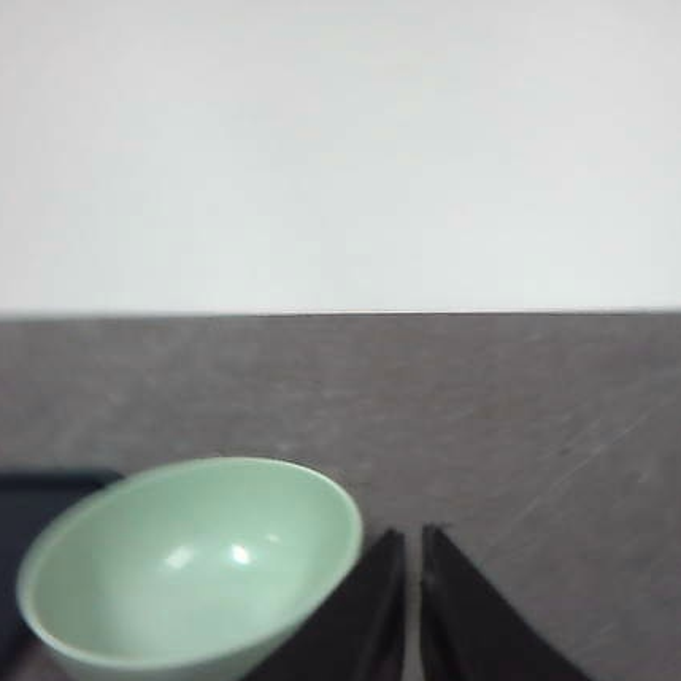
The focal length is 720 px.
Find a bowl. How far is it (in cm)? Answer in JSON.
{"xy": [176, 575], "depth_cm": 36.5}
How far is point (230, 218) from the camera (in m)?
0.716
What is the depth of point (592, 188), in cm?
68.5
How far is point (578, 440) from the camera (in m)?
0.486
